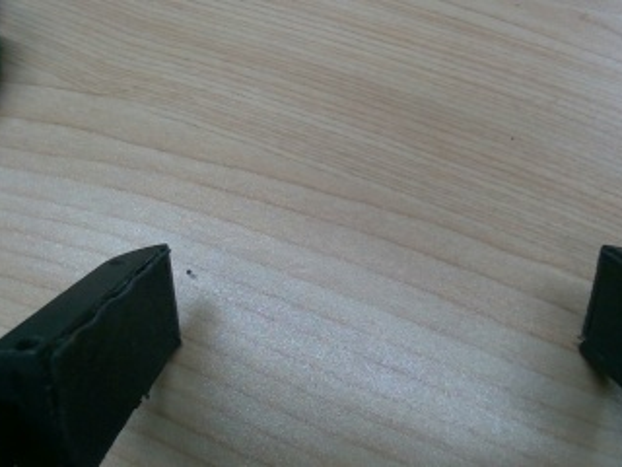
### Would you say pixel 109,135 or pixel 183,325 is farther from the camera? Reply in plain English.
Of pixel 109,135 and pixel 183,325, the one farther from the camera is pixel 109,135.

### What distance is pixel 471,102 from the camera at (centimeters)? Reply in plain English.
From the look of it, pixel 471,102 is 12.3 cm from the camera.

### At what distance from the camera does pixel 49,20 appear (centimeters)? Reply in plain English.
Along the camera's viewing axis, pixel 49,20 is 15.1 cm out.

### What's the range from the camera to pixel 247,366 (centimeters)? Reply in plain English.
The distance between the lens and pixel 247,366 is 9.2 cm.

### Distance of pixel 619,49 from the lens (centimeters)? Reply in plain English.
The camera's distance to pixel 619,49 comes out to 12.9 cm.

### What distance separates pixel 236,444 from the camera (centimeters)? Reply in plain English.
Pixel 236,444 lies at roughly 8.5 cm from the camera.

